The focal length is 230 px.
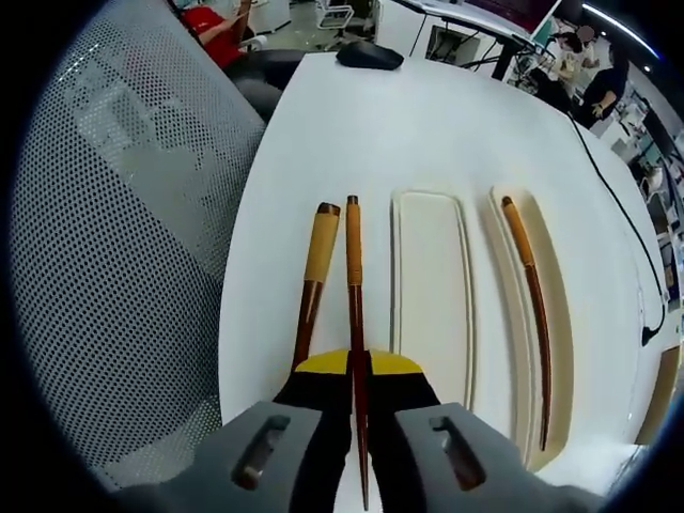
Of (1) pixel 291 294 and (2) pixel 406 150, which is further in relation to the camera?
(2) pixel 406 150

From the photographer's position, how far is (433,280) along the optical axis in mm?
141

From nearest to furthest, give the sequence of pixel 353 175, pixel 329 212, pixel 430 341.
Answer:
pixel 430 341 < pixel 329 212 < pixel 353 175

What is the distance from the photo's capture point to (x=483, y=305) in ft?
0.44

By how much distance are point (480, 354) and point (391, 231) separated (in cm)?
10.6

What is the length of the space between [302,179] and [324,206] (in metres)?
0.04

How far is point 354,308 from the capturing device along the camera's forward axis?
0.429 feet

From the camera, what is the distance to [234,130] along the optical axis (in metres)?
0.17

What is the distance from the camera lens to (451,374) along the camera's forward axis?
0.12 meters

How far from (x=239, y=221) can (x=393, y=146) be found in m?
0.14

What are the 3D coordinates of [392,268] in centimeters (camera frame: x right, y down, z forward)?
(2.6, 1.2, 14.4)

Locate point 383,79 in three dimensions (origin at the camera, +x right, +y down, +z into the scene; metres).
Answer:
(0.041, -0.231, 0.241)

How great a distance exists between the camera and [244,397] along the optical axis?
0.358 feet

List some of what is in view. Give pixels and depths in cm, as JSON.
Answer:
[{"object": "wooden chopstick", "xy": [353, 310], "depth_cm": 13.0}, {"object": "cutlery case", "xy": [433, 290], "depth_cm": 13.8}, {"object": "white tabletop", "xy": [428, 118], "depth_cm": 20.7}]

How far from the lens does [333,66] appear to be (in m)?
0.26

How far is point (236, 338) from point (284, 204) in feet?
0.33

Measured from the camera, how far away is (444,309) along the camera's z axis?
0.438ft

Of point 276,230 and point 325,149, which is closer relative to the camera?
point 276,230
